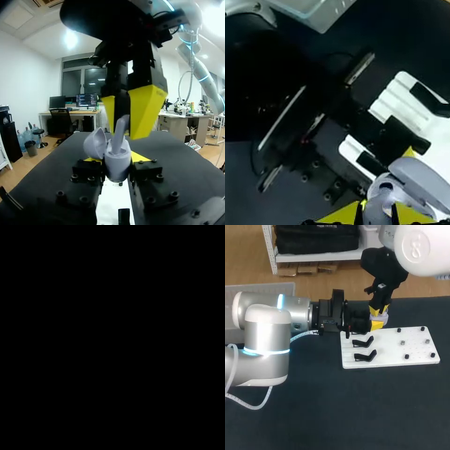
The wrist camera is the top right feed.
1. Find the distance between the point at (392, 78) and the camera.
12.2 in
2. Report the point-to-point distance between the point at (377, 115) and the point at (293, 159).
7.3 in
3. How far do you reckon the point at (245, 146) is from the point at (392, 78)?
11.5 in
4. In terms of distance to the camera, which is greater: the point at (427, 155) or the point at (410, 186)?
the point at (427, 155)
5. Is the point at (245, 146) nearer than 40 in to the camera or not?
yes
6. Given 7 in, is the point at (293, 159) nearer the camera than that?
yes
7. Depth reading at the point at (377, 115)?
11.8 in
